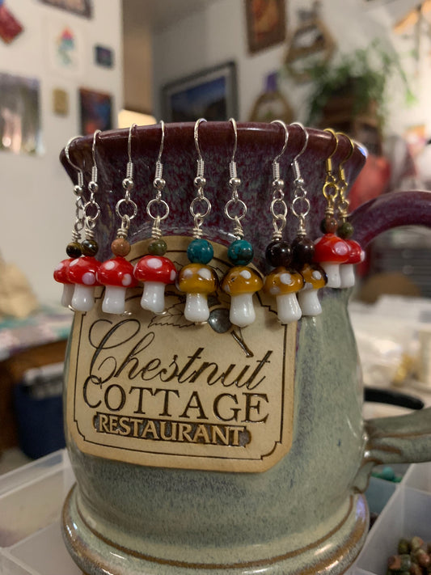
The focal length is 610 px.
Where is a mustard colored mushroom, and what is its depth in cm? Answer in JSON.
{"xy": [242, 293], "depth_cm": 15.4}
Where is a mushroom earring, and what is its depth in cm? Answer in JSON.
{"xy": [239, 255], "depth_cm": 15.5}
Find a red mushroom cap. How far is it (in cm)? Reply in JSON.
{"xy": [155, 269], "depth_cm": 15.4}
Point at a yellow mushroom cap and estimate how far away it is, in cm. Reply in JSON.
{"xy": [283, 281], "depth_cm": 15.6}
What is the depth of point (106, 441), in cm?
16.4
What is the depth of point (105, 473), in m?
0.167
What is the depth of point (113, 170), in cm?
16.5
